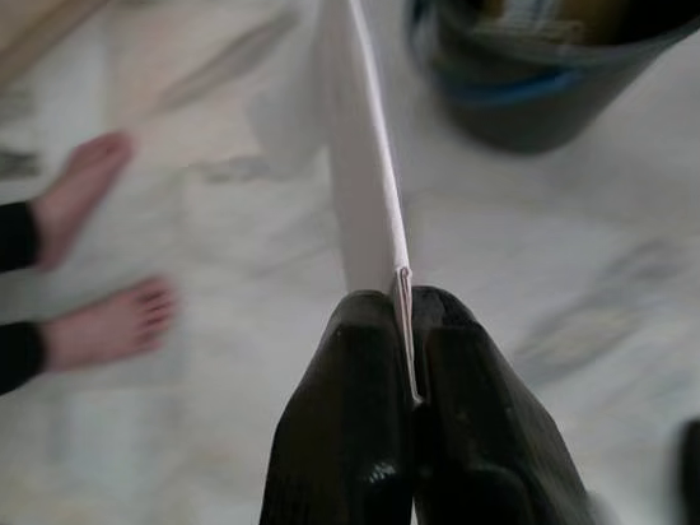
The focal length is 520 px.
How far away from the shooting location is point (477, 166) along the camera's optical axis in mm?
753

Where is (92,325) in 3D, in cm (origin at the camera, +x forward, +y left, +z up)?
(76.0, 38.0, -9.3)

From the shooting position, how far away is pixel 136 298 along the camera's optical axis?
776 mm

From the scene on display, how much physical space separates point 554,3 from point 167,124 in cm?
58.1

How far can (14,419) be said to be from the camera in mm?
813

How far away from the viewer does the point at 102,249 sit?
0.817 metres

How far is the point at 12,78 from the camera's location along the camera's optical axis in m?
0.864

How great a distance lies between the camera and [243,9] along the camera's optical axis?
0.838 m

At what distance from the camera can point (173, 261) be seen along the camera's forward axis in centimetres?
79.5

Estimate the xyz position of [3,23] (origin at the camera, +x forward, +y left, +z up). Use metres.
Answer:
(0.774, 0.517, 0.356)

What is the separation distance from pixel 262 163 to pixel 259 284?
0.608 ft

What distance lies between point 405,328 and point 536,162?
2.395ft

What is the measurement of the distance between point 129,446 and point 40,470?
0.507ft

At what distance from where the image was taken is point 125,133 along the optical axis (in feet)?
2.739

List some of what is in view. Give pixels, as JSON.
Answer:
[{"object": "thin white card", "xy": [359, 153]}]

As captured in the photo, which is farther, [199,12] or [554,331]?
[199,12]
